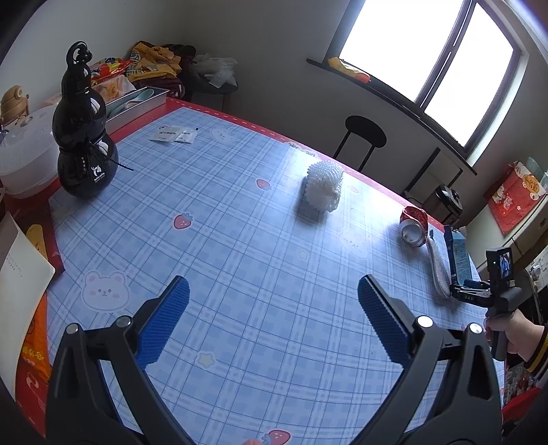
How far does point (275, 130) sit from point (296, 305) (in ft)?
3.794

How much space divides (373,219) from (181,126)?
0.470m

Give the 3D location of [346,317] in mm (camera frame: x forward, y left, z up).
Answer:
(246, -94, -129)

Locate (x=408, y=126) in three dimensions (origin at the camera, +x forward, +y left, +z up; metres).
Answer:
(1.030, -0.840, 0.586)

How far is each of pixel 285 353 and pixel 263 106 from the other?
3.960ft

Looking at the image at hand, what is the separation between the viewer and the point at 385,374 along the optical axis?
19.8 centimetres

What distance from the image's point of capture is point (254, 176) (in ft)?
1.225

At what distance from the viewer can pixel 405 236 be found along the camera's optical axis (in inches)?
15.48

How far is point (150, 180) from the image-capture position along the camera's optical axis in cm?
28.9

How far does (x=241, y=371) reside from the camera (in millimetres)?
170

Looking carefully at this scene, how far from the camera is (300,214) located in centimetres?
34.7

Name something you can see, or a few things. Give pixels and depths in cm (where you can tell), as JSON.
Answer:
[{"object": "carton", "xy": [457, 255]}, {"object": "white foam net", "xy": [324, 187]}, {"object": "black stool", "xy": [363, 134], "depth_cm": 97.7}, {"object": "orange bag", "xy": [33, 349]}, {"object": "white pot", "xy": [24, 157]}, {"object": "black gourd-shaped bottle", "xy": [82, 137]}]

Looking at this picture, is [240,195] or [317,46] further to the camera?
[317,46]

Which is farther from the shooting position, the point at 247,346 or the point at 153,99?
the point at 153,99

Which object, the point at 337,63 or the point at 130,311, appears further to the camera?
the point at 337,63

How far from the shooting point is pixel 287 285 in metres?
0.254

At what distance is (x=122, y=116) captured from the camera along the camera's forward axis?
33.1 centimetres

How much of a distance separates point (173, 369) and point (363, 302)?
0.184 m
